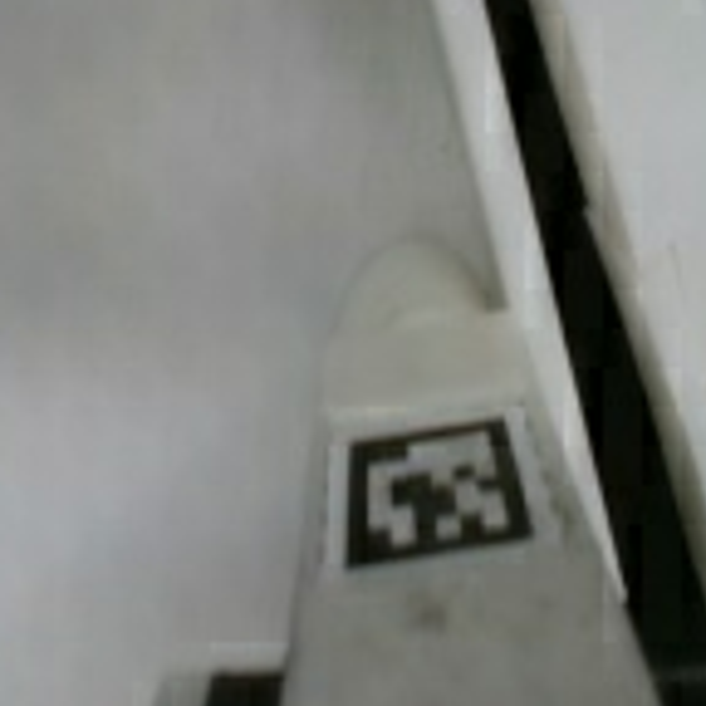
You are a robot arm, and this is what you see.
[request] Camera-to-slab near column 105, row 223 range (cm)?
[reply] 14.0 cm.
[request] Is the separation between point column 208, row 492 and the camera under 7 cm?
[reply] Nope.
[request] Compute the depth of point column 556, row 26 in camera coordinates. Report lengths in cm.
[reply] 11.3 cm.
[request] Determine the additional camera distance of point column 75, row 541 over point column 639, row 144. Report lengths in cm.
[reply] 2.4 cm.
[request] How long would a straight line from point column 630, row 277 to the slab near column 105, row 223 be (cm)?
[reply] 9.0 cm.
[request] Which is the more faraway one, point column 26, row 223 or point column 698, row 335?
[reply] Point column 26, row 223.
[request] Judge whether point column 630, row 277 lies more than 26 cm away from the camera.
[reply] Nope.
